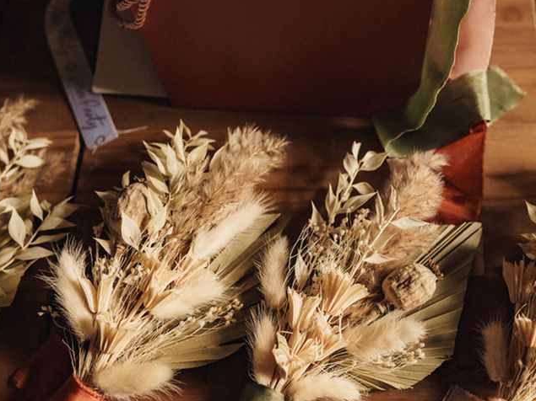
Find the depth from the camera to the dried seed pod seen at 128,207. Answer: 62.7 centimetres
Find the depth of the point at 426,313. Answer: 62.6 centimetres
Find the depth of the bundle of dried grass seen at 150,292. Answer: 61.1 centimetres
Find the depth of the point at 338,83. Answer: 67.5 centimetres
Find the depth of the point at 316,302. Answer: 59.8 centimetres
